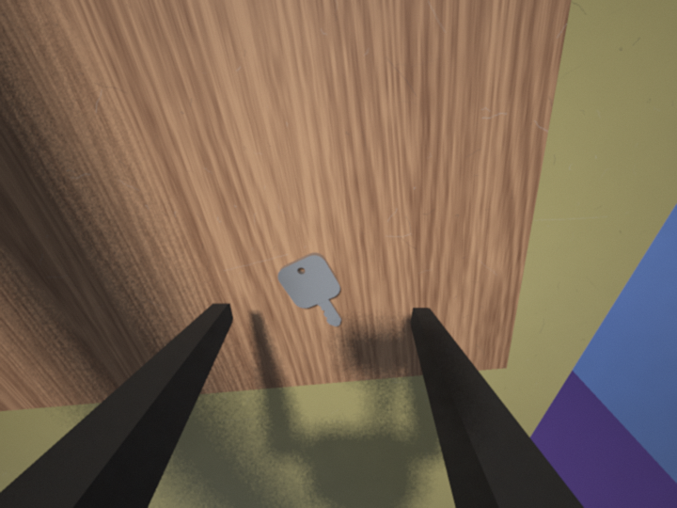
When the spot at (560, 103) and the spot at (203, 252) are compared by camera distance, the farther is the spot at (203, 252).
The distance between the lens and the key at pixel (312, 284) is 14.5cm.
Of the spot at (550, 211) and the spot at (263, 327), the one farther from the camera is the spot at (263, 327).
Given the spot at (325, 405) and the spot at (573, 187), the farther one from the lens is the spot at (325, 405).
